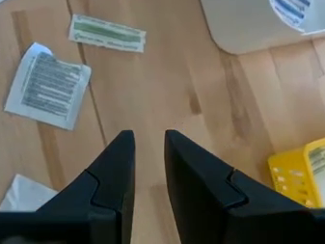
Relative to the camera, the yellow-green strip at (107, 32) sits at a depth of 25.2 centimeters.
